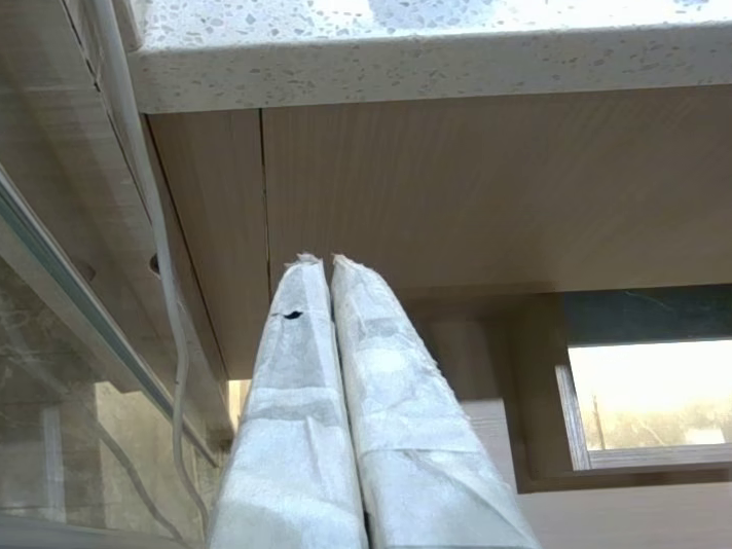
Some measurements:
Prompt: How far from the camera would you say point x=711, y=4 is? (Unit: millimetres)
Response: 293 mm or so.

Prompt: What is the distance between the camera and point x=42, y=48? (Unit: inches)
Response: That's 8.5 in.

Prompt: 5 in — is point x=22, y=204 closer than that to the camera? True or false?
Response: False.

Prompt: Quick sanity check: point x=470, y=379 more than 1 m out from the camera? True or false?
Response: False.

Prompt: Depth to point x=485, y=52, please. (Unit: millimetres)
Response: That's 284 mm.

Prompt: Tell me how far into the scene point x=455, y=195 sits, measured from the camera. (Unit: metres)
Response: Looks like 0.441 m.

